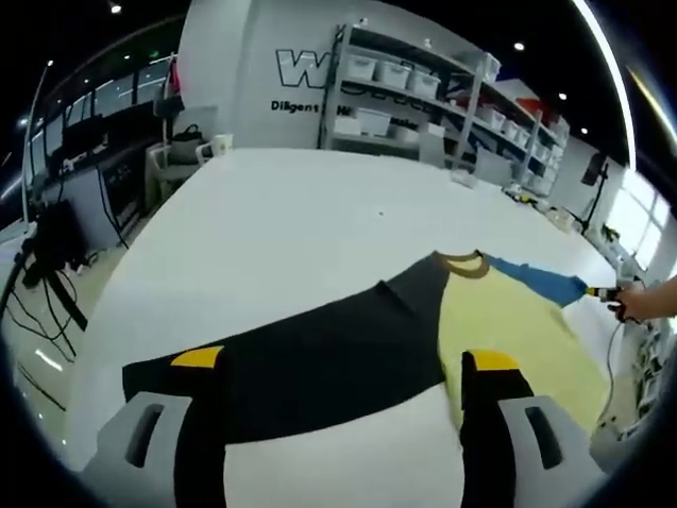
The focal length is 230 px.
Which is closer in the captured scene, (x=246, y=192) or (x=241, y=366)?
(x=241, y=366)

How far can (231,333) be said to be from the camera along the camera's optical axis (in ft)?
0.661

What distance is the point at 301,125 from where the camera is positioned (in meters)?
2.226

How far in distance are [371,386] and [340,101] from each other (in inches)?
105.35

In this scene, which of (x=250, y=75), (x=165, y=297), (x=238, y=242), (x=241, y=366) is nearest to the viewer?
(x=241, y=366)

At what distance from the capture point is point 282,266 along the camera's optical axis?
0.965ft

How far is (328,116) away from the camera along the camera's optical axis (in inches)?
72.72

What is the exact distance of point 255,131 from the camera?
2125mm

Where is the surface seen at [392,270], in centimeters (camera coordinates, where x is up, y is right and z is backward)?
(-2.4, 7.8, -32.0)

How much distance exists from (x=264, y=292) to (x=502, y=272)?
0.415m

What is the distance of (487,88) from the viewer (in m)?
1.775

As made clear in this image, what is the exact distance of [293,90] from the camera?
1.952 meters

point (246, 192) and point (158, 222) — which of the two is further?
point (246, 192)

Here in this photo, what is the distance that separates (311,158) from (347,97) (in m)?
1.969

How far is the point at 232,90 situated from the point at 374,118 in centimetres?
148.1

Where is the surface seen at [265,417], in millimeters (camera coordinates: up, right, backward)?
(-134, -61, -142)

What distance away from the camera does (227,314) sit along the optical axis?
0.219 m

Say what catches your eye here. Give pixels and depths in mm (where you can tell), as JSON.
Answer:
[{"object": "white table", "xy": [318, 222], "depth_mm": 398}, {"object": "blue sleeve", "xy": [541, 281]}, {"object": "tan collar", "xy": [464, 265], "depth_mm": 351}]
